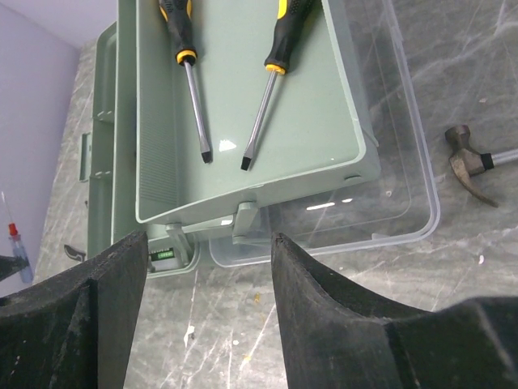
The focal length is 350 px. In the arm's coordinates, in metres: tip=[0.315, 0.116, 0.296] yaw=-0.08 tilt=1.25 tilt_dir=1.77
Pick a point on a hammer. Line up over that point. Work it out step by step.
Hammer: at (471, 162)
Spot straight below the gripper: (389, 270)
Error right in the picture ≈ 0.088 m
Error up in the picture ≈ 0.094 m
Picture right, in the arm's axes = (cos(yaw), sin(yaw)) = (cos(-0.08), sin(-0.08)) = (0.997, -0.080)
Picture up, in the arm's axes = (-sin(yaw), cos(yaw)) = (0.080, 0.997)
Move = error right × picture right + error up × picture up = 0.088 × (0.997, -0.080) + 0.094 × (0.080, 0.997) = (0.095, 0.087) m
Goal = tip + move = (0.315, 0.116) + (0.095, 0.087) = (0.410, 0.203) m
Distance to move = √(0.095² + 0.087²) = 0.129 m
Lined up before the move (within 0.02 m)? 0.129 ≥ 0.02, so no
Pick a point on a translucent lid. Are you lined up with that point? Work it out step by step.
Translucent lid: at (380, 212)
Spot straight below the gripper: (389, 270)
Error right in the picture ≈ -0.001 m
Error up in the picture ≈ 0.062 m
Picture right, in the arm's axes = (cos(yaw), sin(yaw)) = (cos(-0.08), sin(-0.08)) = (0.997, -0.080)
Picture up, in the arm's axes = (-sin(yaw), cos(yaw)) = (0.080, 0.997)
Move = error right × picture right + error up × picture up = -0.001 × (0.997, -0.080) + 0.062 × (0.080, 0.997) = (0.004, 0.062) m
Goal = tip + move = (0.315, 0.116) + (0.004, 0.062) = (0.319, 0.178) m
Distance to move = √(0.004² + 0.062²) = 0.062 m
Lined up (within 0.02 m)? 0.062 ≥ 0.02, so no
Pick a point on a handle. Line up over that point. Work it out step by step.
Handle: at (287, 30)
Spot straight below the gripper: (389, 270)
Error right in the picture ≈ 0.005 m (as if seen from straight overhead; perspective puts the point's pixel left of the landing spot)
Error up in the picture ≈ 0.153 m
Picture right, in the arm's axes = (cos(yaw), sin(yaw)) = (cos(-0.08), sin(-0.08)) = (0.997, -0.080)
Picture up, in the arm's axes = (-sin(yaw), cos(yaw)) = (0.080, 0.997)
Move = error right × picture right + error up × picture up = 0.005 × (0.997, -0.080) + 0.153 × (0.080, 0.997) = (0.017, 0.152) m
Goal = tip + move = (0.315, 0.116) + (0.017, 0.152) = (0.332, 0.268) m
Distance to move = √(0.017² + 0.152²) = 0.153 m
Lined up before the move (within 0.02 m)? 0.153 ≥ 0.02, so no
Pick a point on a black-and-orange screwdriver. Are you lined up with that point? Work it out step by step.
Black-and-orange screwdriver: at (180, 26)
Spot straight below the gripper: (389, 270)
Error right in the picture ≈ -0.095 m
Error up in the picture ≈ 0.206 m
Picture right, in the arm's axes = (cos(yaw), sin(yaw)) = (cos(-0.08), sin(-0.08)) = (0.997, -0.080)
Picture up, in the arm's axes = (-sin(yaw), cos(yaw)) = (0.080, 0.997)
Move = error right × picture right + error up × picture up = -0.095 × (0.997, -0.080) + 0.206 × (0.080, 0.997) = (-0.078, 0.213) m
Goal = tip + move = (0.315, 0.116) + (-0.078, 0.213) = (0.237, 0.329) m
Distance to move = √((-0.078)² + 0.213²) = 0.227 m
Lined up (within 0.02 m)? 0.227 ≥ 0.02, so no
